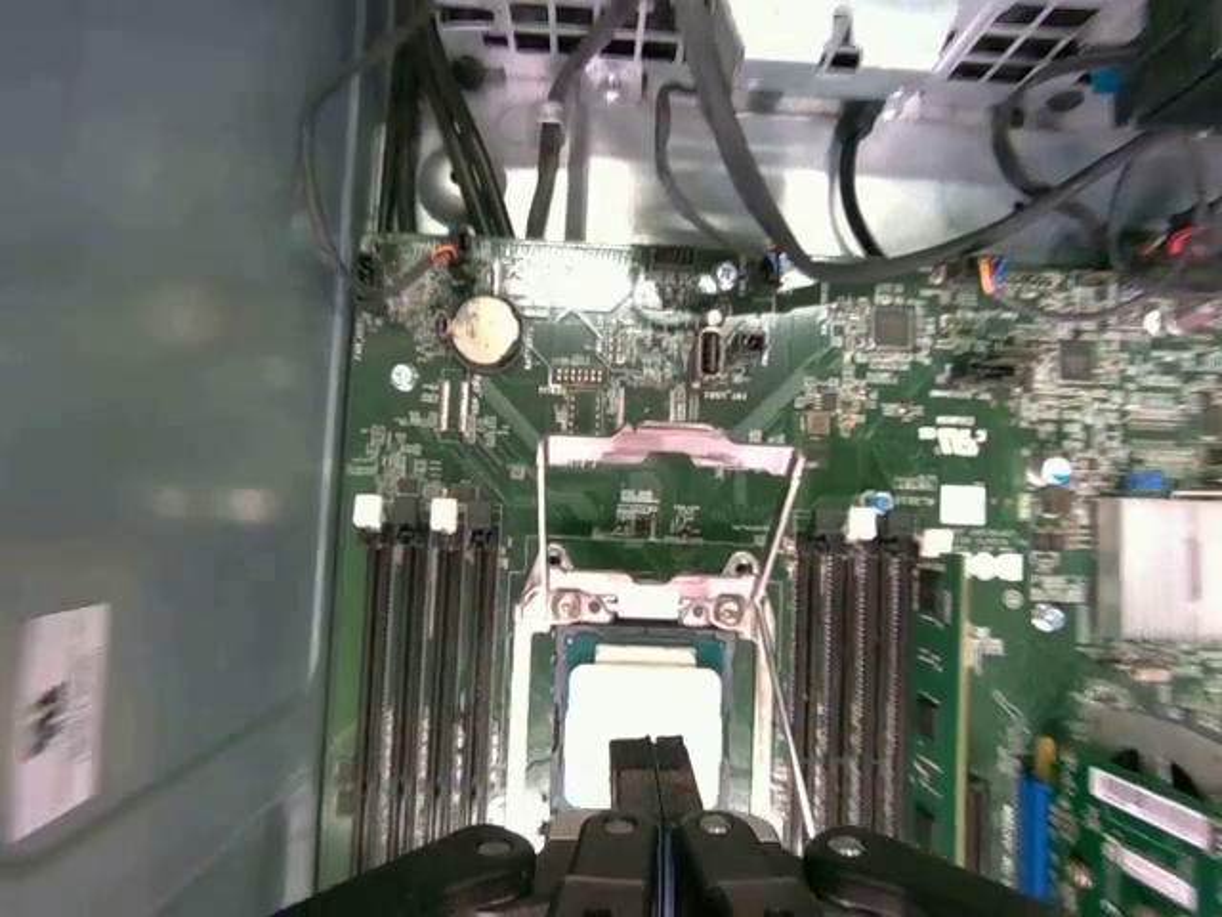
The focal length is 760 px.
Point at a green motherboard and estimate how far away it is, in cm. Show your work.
Pixel: (652, 476)
Edges: (337, 560), (1146, 588)
Span in the image = sqrt((1146 - 337)^2 + (588 - 560)^2) = 809 px
True span: about 23.5 cm
Distance = focal length * true span / span in the image = 760 * 23.5 / 809 = 22.1 cm
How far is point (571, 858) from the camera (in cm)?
10.0
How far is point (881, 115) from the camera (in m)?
0.248
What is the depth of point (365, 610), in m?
0.216
